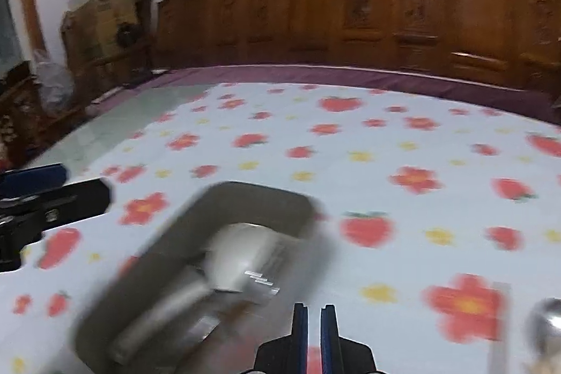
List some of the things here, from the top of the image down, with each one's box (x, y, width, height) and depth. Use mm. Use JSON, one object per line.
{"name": "clear plastic bag", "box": [34, 50, 41, 66], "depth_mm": 1311}
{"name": "purple seat cushion", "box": [94, 64, 466, 60], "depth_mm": 832}
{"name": "white ladle", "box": [108, 223, 172, 142], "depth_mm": 277}

